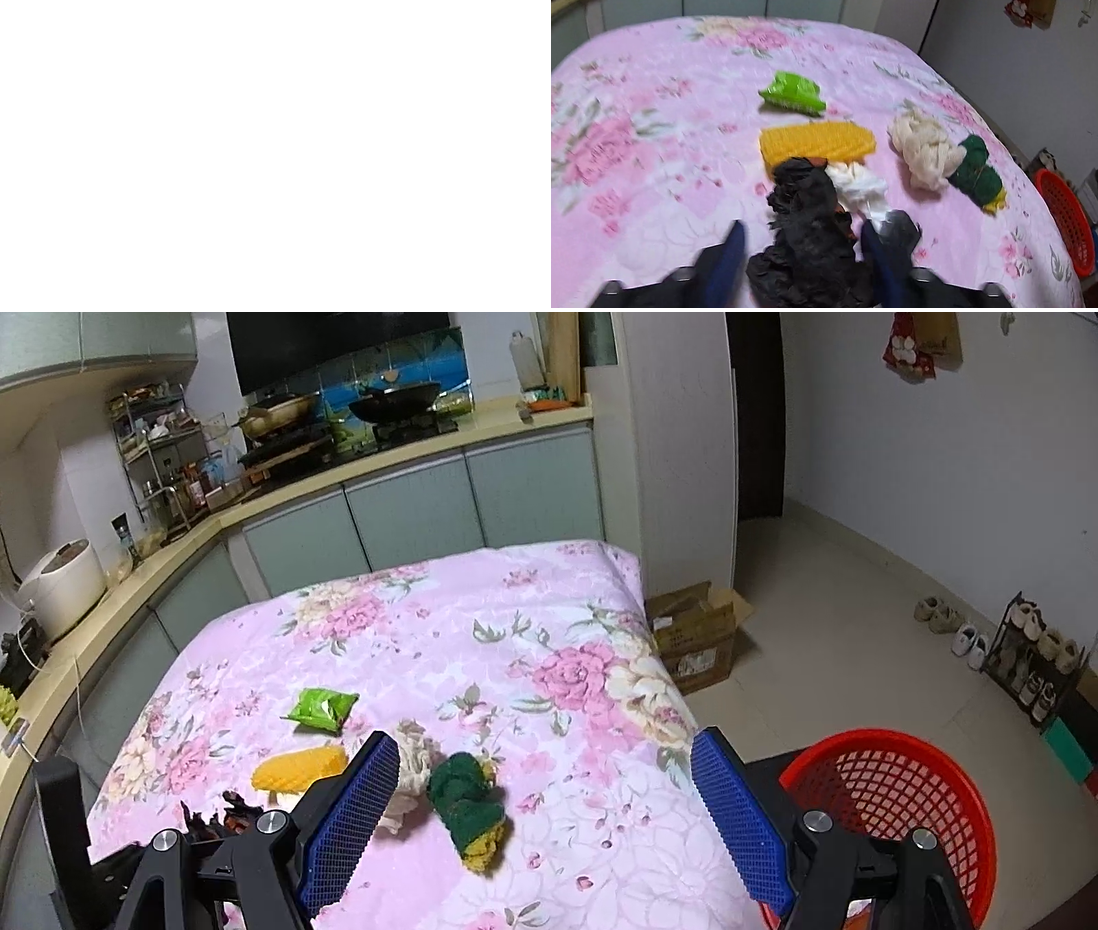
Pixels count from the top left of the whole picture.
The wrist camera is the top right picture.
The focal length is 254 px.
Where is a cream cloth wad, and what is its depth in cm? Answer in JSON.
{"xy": [922, 146], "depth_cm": 16.5}
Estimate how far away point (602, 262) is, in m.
0.109
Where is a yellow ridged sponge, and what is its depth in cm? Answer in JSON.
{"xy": [817, 141], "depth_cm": 17.5}
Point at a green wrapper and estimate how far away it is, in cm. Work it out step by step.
Location: (792, 95)
Opposite edges: (767, 86), (821, 99)
Apparent span = √((821 - 767)² + (99 - 86)²) = 56 px
Real span ≈ 5.0 cm
Depth = focal length × real span / apparent span = 254 × 5.0 / 56 = 22.7 cm
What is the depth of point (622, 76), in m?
0.234
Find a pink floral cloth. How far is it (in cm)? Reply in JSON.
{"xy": [637, 179], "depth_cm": 15.4}
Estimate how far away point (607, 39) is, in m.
0.289
